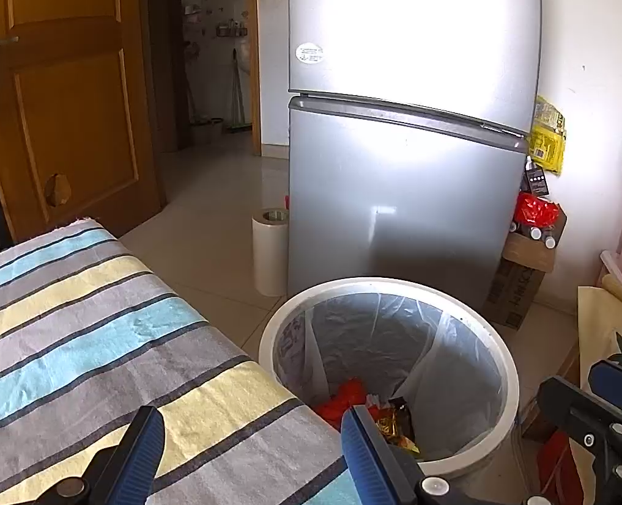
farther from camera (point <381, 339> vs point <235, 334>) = point <235, 334>
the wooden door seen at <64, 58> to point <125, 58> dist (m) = 0.315
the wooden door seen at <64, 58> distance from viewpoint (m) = 1.014
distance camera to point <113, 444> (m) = 0.175
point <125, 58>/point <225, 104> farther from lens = point <225, 104>
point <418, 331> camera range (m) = 0.423
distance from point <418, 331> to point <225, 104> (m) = 3.635
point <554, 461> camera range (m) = 0.595
